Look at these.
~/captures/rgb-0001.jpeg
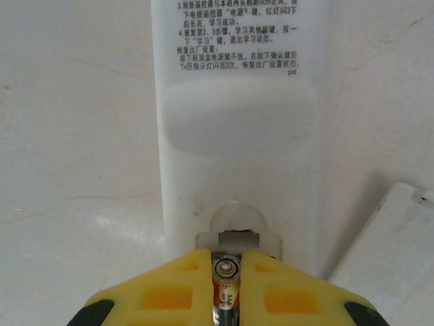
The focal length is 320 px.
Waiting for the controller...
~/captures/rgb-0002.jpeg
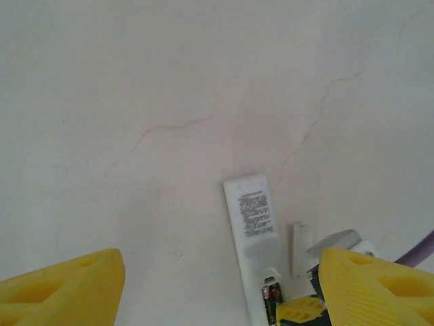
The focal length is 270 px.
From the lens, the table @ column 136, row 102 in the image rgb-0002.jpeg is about 28.0 cm away.
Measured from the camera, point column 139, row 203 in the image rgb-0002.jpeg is 26.8 cm away.
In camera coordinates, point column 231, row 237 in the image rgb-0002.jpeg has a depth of 28.8 cm.
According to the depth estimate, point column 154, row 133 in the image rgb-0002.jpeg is 28.1 cm from the camera.
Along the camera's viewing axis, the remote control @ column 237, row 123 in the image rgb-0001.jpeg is 8.4 cm out.
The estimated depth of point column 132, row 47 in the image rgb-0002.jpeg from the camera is 28.5 cm.
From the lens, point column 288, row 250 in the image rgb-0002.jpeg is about 30.3 cm away.
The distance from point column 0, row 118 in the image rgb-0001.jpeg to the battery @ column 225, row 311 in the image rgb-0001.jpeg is 10.1 cm.
